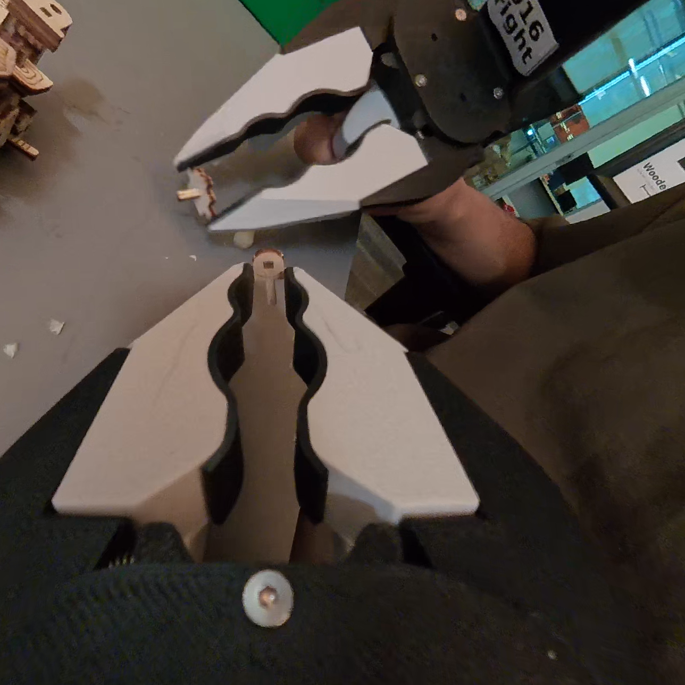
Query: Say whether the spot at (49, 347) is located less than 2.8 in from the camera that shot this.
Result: No
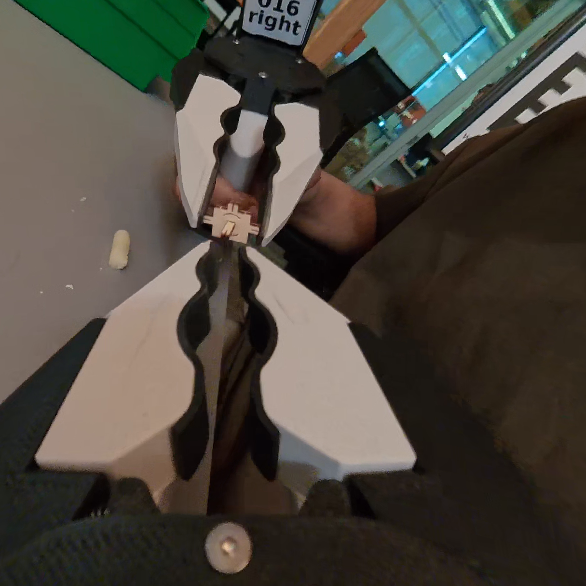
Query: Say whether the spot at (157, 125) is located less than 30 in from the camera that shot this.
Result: Yes
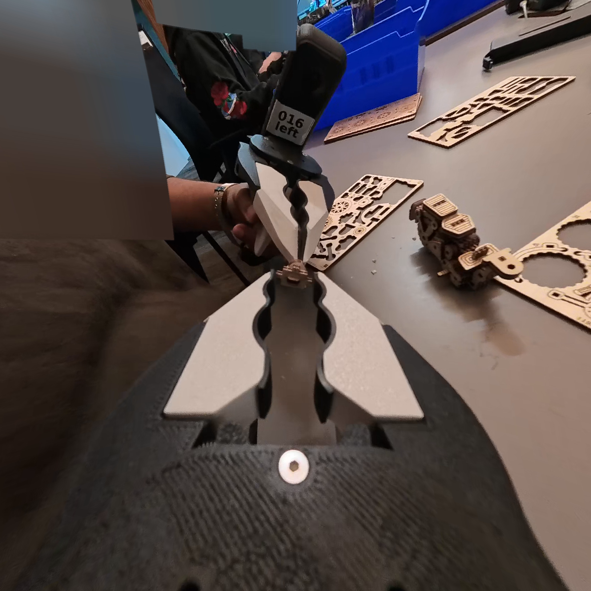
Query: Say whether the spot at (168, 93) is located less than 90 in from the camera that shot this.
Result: Yes
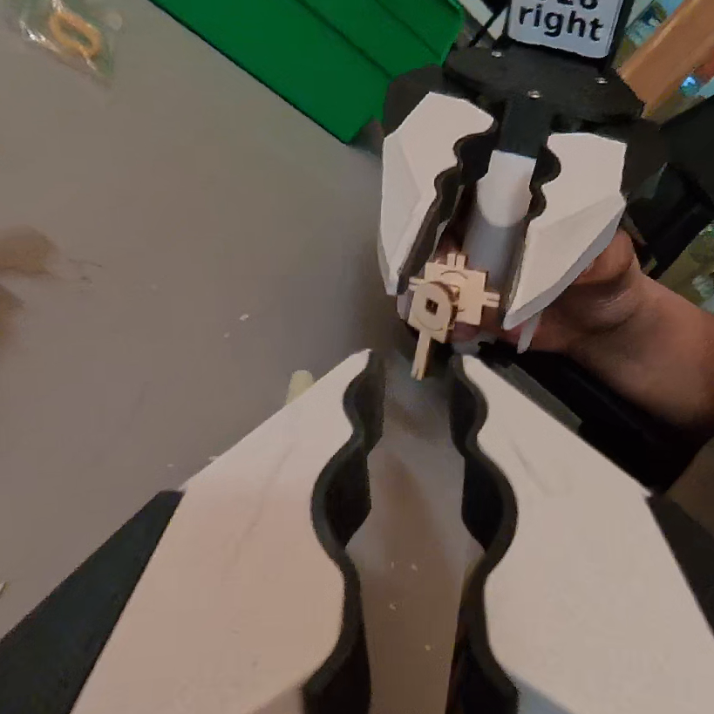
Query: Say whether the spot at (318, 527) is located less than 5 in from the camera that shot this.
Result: Yes
